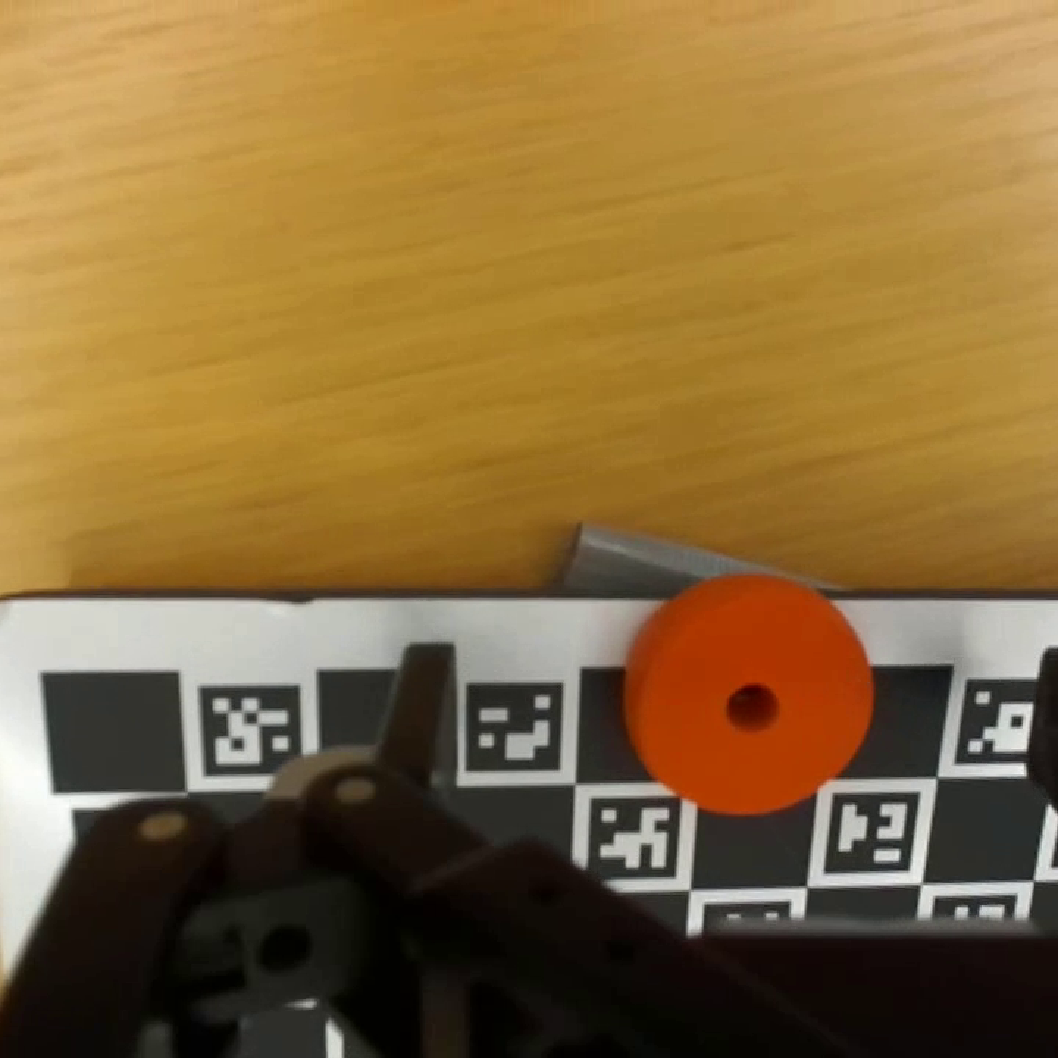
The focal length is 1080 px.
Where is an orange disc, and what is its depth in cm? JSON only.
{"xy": [711, 676], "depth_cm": 16.1}
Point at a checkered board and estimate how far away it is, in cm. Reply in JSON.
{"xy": [864, 838], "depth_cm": 18.1}
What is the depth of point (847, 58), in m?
0.171
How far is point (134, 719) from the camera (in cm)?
16.4
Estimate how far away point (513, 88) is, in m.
0.167
